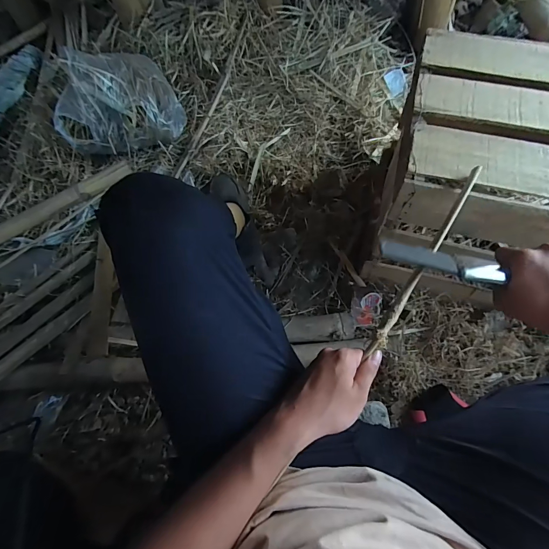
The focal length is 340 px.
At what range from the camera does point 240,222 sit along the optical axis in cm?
75.3

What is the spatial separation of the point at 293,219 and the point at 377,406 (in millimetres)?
499

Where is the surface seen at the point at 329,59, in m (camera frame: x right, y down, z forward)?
(0.166, -0.652, 1.036)

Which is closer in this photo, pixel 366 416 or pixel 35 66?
pixel 366 416

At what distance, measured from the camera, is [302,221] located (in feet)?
2.90

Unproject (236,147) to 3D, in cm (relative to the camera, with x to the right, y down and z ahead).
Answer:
(-10.1, -33.8, 90.9)

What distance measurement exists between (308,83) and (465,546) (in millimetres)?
1082

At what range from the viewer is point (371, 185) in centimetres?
87.6

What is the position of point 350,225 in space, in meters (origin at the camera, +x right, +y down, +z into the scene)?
(0.188, -0.120, 0.843)

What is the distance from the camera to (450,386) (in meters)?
0.67

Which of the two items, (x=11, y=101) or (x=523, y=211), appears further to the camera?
(x=11, y=101)

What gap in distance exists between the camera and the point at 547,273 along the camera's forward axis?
0.37 metres

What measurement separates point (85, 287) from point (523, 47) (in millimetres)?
936

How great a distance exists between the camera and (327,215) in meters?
0.87

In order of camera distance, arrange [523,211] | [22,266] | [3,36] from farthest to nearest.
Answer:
[3,36], [22,266], [523,211]

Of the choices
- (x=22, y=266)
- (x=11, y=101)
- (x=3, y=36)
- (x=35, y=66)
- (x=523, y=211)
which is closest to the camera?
(x=523, y=211)

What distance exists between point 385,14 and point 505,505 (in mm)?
1335

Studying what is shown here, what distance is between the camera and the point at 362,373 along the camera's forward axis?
374 mm

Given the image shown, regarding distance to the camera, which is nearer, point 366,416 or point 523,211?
point 523,211

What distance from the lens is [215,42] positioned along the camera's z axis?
102.8 cm

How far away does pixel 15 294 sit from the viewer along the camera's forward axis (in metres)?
0.71

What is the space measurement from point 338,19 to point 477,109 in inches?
30.08

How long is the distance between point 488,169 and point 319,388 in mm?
382
